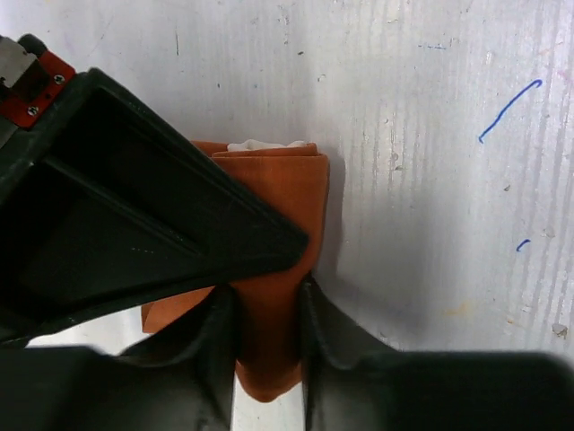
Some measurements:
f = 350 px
The surface at (253, 239) sits 114 millimetres from the camera.
In the comparison between the surface at (257, 181) and the surface at (107, 348), the closer to the camera is the surface at (257, 181).
The real-world distance between the surface at (201, 264) and the surface at (257, 181) is approximately 32 millimetres.
The camera's distance to the surface at (496, 166) comes out to 116 millimetres.
The surface at (235, 351) is at a depth of 115 millimetres.
